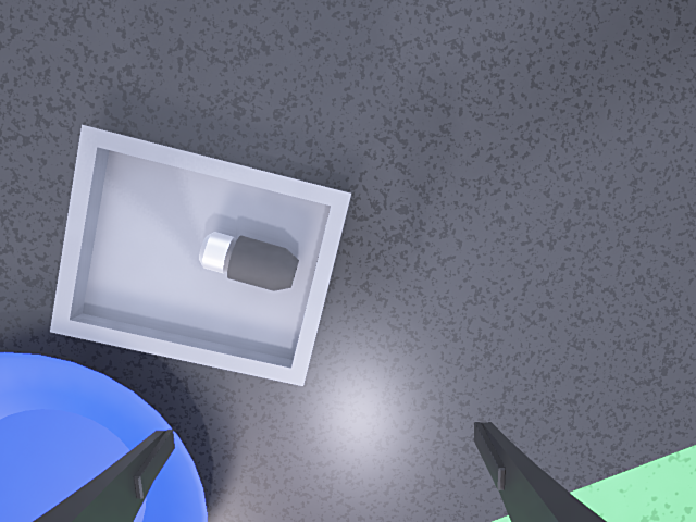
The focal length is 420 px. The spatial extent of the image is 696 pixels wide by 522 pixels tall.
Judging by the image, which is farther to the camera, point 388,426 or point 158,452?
point 388,426

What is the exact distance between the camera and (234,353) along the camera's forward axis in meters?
0.199

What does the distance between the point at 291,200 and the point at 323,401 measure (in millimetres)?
103

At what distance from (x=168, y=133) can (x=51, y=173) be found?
0.186 feet

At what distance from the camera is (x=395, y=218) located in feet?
0.669

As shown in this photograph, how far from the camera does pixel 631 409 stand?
8.88 inches

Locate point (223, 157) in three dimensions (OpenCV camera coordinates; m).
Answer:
(-0.058, -0.048, 0.196)

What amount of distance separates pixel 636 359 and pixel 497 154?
131 millimetres

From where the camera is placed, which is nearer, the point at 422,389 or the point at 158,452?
the point at 158,452

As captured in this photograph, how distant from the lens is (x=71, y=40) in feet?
0.608

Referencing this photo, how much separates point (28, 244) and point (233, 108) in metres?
0.115

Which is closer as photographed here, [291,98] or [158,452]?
[158,452]

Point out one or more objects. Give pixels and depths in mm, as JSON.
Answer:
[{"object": "plate", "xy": [79, 440], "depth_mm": 210}, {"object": "plug", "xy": [249, 261], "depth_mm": 181}, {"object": "tray", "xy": [158, 269], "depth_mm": 200}]

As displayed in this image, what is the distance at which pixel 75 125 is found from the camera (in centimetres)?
19.1

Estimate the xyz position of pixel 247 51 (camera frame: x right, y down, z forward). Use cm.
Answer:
(-4.5, -9.4, 18.9)

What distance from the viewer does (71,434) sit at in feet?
0.687

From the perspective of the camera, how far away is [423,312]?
0.695 feet

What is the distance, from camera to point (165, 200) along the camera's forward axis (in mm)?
195
